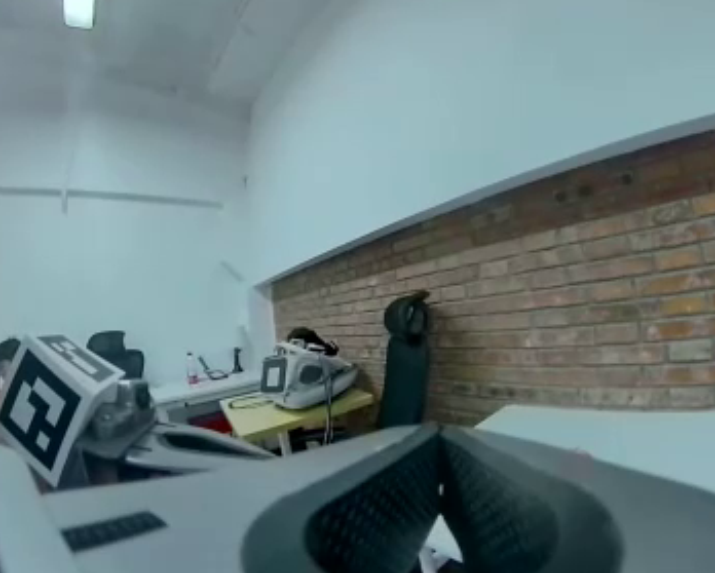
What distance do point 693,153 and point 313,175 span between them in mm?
1520

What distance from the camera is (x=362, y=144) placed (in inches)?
47.95

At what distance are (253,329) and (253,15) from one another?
2054 mm

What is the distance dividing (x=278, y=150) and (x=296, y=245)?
2.355 feet

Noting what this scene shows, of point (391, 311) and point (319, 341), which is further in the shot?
point (319, 341)

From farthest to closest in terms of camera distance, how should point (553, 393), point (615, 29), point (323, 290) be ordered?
1. point (323, 290)
2. point (553, 393)
3. point (615, 29)

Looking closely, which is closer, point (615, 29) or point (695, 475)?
point (695, 475)

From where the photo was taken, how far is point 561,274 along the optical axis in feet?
2.311

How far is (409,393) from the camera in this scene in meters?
0.890

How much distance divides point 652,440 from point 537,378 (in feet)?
1.227

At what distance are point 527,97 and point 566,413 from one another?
33.63 inches

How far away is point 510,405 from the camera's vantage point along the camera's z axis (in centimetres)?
82.4

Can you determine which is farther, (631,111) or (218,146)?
(218,146)

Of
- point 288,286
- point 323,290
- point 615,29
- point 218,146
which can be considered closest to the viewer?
point 615,29

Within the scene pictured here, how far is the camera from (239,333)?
89.30 inches

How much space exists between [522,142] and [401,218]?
0.474 meters

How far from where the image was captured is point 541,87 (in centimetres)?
60.5

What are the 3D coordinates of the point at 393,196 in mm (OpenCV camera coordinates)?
(116, -314, 1066)

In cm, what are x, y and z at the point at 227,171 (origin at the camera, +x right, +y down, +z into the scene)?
(-105.1, -87.5, 243.4)

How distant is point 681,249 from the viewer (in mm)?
449

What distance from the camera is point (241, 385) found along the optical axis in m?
1.731

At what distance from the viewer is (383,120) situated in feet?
3.653

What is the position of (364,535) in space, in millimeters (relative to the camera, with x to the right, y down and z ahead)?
(-2, 66, 73)
